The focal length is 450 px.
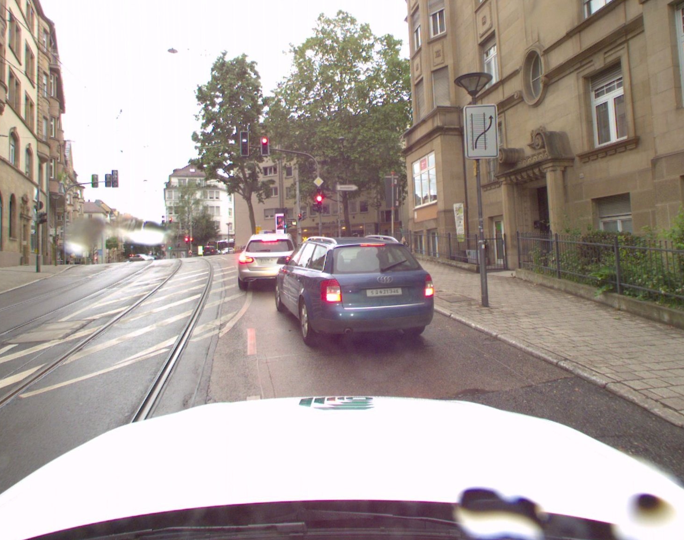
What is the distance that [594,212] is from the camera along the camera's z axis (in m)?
11.7

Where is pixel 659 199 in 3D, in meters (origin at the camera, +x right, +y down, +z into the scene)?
(6.00, -1.35, 8.65)

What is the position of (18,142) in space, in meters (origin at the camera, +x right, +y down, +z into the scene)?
(-19.49, -7.63, 26.07)

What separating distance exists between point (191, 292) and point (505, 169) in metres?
10.4

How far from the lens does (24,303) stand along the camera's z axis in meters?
11.3

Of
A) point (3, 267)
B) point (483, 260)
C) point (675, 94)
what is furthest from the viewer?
point (3, 267)

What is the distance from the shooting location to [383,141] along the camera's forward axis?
138 ft

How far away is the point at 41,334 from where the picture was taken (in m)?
7.34

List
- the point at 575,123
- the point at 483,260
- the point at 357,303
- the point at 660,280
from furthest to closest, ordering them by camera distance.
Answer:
the point at 483,260
the point at 575,123
the point at 660,280
the point at 357,303

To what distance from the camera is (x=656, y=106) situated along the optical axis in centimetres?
849

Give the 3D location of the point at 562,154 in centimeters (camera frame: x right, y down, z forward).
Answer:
(591, -310, 1205)

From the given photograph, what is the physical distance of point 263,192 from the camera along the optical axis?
52689 mm

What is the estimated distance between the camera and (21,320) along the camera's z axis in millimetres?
8697

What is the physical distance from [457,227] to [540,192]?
12.4 feet

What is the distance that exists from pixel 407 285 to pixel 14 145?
2919 cm

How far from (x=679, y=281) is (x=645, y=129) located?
4.73 meters

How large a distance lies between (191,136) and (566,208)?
1972 inches

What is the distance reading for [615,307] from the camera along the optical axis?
779cm

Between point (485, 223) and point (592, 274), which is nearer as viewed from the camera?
point (592, 274)

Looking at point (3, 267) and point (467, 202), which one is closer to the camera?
point (467, 202)

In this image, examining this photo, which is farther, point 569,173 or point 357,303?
point 569,173

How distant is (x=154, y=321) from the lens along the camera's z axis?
805 centimetres

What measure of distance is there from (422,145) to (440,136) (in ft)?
5.54
